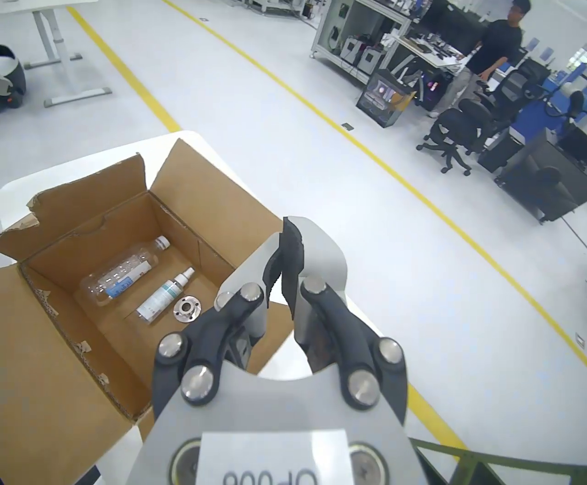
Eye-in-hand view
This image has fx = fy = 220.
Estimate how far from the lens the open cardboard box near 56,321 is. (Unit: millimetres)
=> 293 mm
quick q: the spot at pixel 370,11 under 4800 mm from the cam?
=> Yes
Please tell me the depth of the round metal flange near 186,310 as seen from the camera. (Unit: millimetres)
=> 476 mm
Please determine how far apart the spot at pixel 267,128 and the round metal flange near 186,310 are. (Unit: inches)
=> 70.6 in
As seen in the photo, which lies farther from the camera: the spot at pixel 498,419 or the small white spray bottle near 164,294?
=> The spot at pixel 498,419
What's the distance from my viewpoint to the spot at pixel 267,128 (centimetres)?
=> 189.4 cm
